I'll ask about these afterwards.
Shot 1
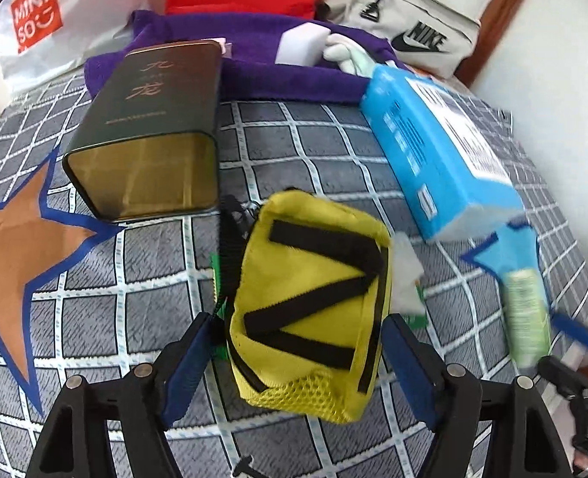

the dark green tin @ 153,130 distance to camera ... 9 centimeters.
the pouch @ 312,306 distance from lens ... 11 centimeters.
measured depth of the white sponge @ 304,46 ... 21 centimeters.
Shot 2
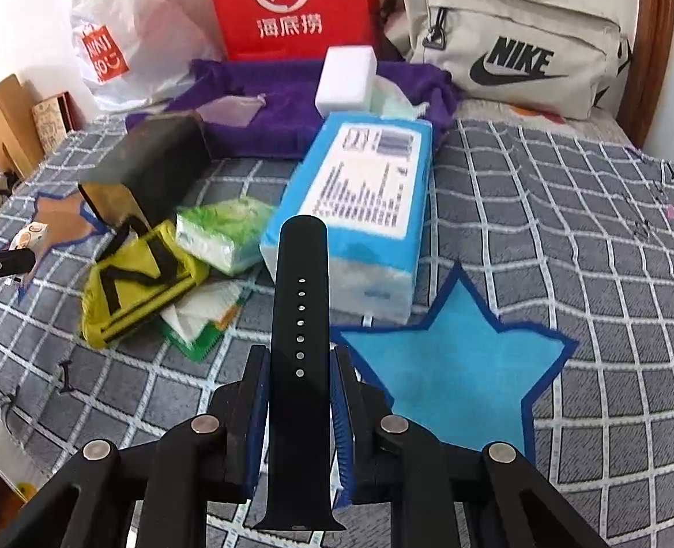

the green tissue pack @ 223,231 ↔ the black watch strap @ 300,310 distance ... 12 centimeters.
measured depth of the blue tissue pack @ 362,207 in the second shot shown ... 21 centimeters.
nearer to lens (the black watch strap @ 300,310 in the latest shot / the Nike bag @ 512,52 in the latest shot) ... The black watch strap.
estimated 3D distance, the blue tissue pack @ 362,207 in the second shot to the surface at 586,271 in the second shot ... 19 centimeters.
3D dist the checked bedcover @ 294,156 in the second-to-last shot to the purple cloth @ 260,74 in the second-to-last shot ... 8 centimeters.
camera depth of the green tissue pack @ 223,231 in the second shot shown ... 22 centimeters.
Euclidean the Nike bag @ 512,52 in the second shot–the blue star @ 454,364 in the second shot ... 40 centimeters.
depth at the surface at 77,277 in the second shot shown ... 26 centimeters.
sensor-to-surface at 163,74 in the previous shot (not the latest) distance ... 12 centimeters.
